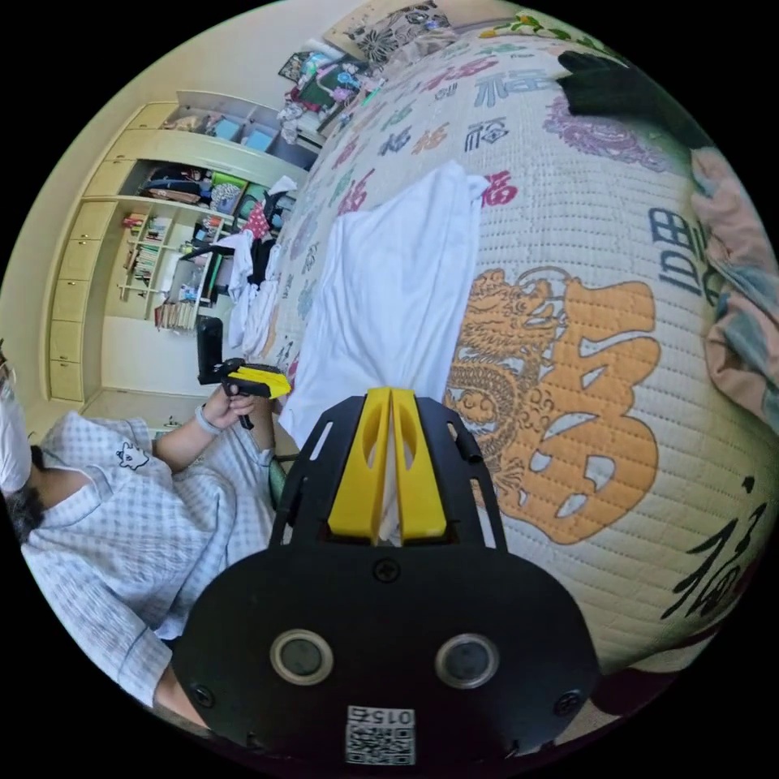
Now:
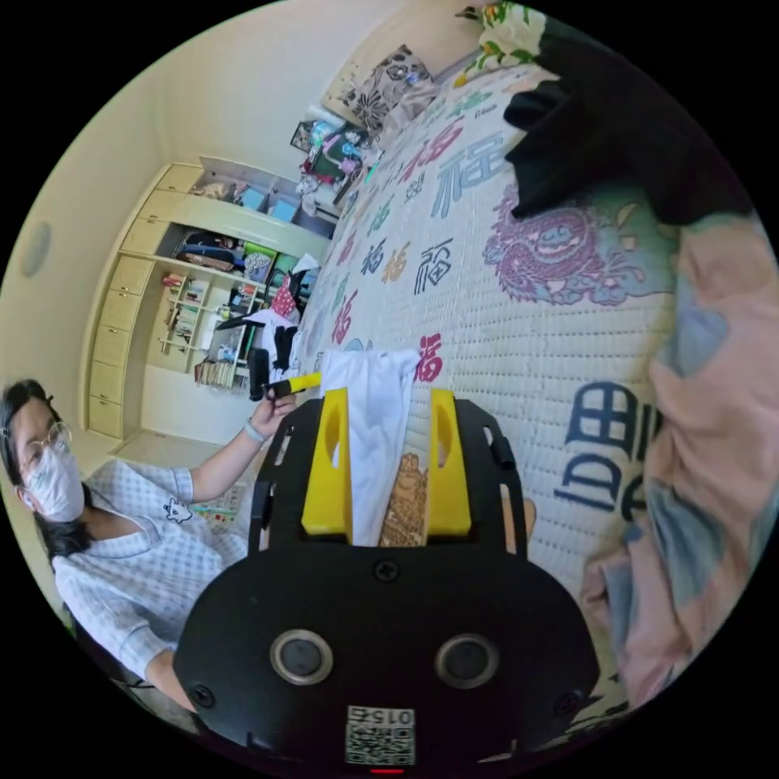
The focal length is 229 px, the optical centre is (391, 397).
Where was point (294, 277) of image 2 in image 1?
[269, 198]
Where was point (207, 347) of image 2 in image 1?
[167, 289]
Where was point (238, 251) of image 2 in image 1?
[206, 182]
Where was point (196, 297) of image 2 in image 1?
[158, 235]
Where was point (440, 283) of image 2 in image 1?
[498, 141]
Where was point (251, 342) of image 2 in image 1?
[216, 277]
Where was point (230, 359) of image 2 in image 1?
[191, 298]
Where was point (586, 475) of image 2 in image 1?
[675, 266]
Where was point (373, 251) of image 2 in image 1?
[395, 137]
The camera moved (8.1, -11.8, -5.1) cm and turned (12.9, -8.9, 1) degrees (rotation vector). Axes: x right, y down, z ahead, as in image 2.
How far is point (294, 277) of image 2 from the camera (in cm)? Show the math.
Same point in image 1: (269, 198)
Lens distortion: too large to triangulate
Depth ≈ 133.8 cm
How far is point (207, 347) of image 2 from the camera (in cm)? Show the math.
Same point in image 1: (167, 289)
Lens distortion: too large to triangulate
Depth ≈ 239.0 cm
